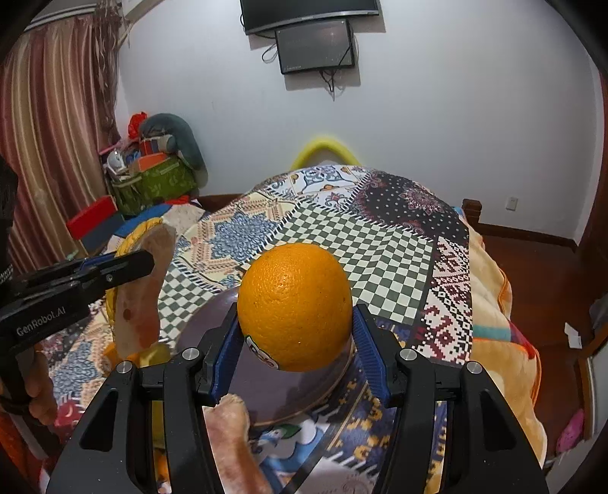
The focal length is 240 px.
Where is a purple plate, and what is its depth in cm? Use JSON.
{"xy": [273, 395], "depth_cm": 17.4}
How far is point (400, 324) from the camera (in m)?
0.233
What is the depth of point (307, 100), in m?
1.101
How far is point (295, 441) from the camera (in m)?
0.143
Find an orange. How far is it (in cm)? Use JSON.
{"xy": [294, 304], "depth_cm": 8.7}
